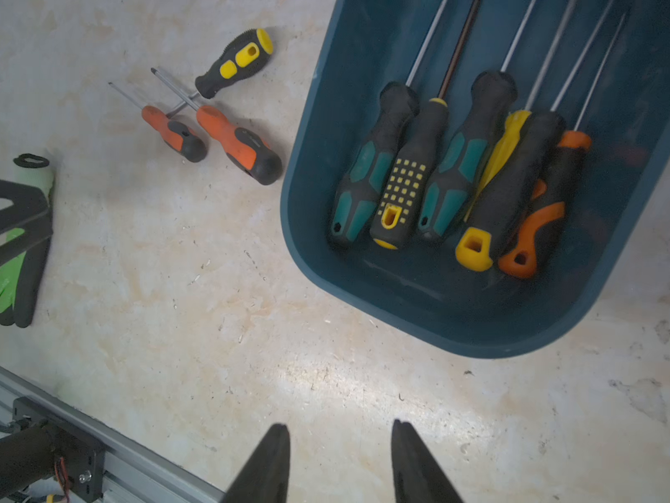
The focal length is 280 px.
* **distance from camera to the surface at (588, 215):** 13.7 centimetres.
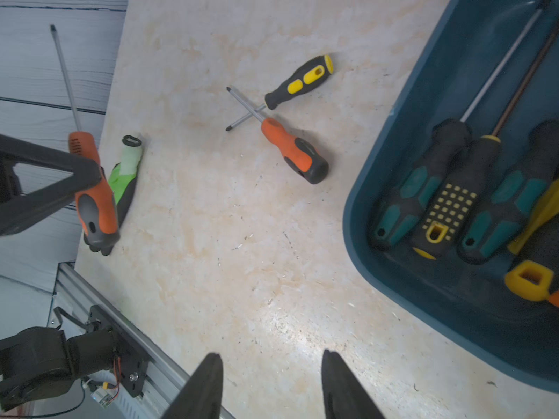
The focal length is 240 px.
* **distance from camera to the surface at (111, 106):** 51.2 centimetres.
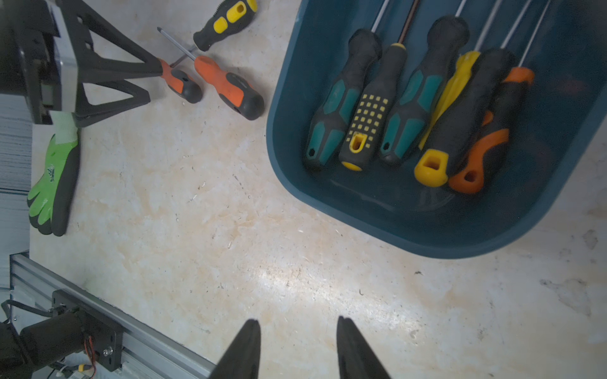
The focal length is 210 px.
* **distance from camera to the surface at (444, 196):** 16.6 centimetres.
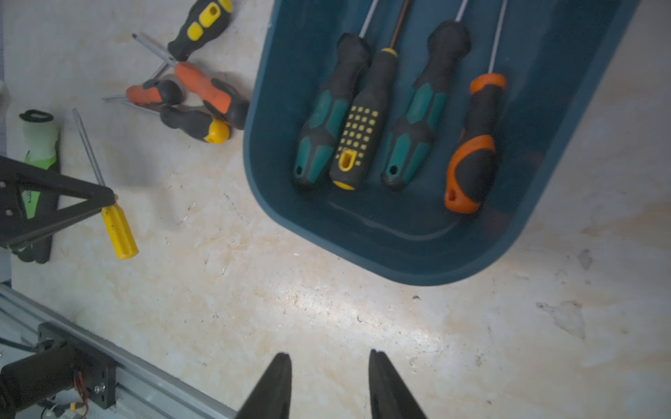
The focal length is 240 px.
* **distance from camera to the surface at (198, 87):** 21.9 centimetres.
